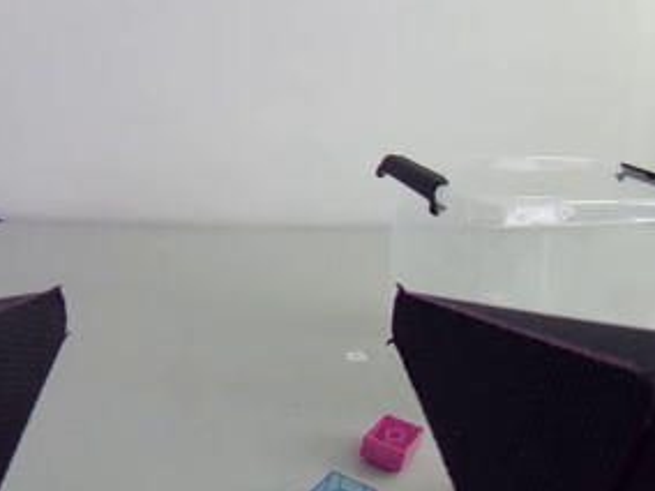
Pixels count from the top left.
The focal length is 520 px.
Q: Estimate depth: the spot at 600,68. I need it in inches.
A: approximately 34.2 inches
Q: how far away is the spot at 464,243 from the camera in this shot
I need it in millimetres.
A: approximately 328 millimetres
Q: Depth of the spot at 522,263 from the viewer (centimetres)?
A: approximately 33.6 centimetres
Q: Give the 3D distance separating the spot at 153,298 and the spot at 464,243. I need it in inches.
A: approximately 13.8 inches
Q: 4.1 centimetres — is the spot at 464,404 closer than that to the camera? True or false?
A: false
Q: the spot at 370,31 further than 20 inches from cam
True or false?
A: true
